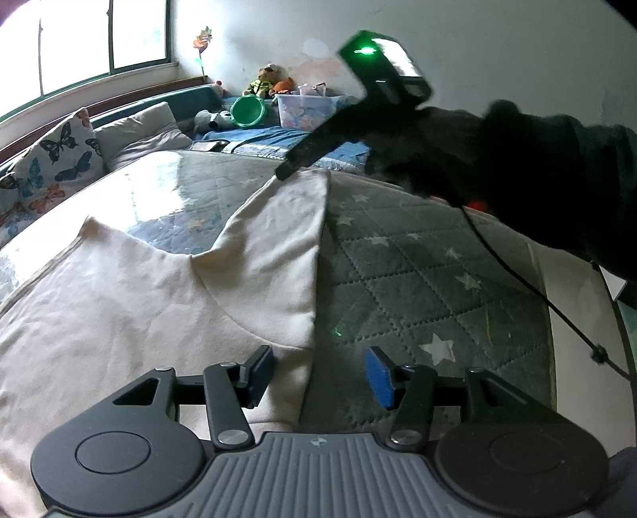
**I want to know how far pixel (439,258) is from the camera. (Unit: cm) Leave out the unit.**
26.0

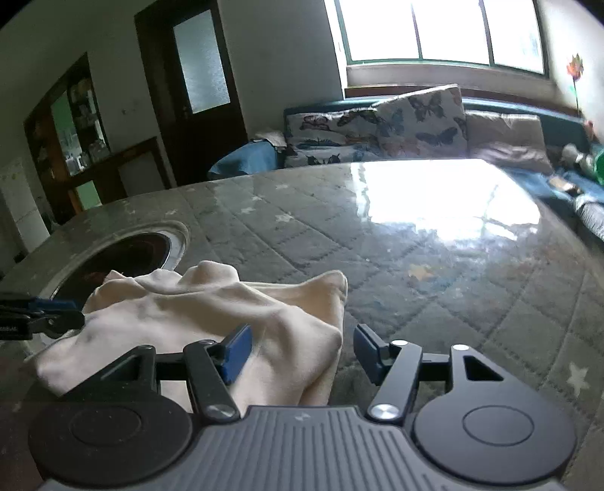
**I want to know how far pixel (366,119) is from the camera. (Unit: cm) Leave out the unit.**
152.0

